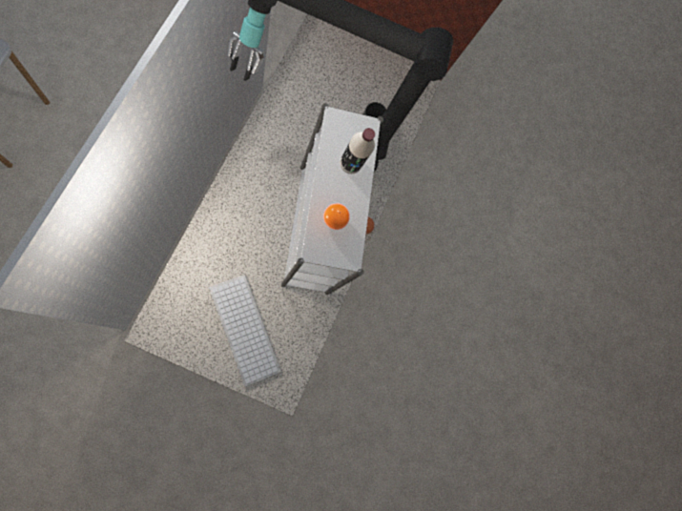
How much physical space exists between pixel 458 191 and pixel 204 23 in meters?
1.828

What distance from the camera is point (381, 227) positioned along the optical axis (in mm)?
2662

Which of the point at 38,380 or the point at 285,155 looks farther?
the point at 38,380

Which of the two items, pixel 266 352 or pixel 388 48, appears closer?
pixel 388 48

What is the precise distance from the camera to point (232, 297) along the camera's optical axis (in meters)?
1.575

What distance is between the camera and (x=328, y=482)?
7.631 ft

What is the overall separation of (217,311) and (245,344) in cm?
14.7

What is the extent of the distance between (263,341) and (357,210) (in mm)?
603

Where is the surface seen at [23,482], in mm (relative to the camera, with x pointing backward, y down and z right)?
(-2039, 1020, -1424)

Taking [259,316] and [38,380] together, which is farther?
[38,380]

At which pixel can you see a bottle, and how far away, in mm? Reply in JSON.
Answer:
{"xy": [358, 151], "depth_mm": 1148}

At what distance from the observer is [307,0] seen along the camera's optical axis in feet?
3.826

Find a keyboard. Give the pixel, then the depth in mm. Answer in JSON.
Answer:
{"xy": [244, 330], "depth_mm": 1563}

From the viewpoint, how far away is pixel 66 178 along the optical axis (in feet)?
3.551

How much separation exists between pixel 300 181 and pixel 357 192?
50.0cm

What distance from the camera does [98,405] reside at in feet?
7.105

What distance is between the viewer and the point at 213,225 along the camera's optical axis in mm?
1626

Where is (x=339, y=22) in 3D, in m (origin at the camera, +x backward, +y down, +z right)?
(-1.165, -0.583, -0.005)

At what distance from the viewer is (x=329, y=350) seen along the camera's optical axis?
245.8cm
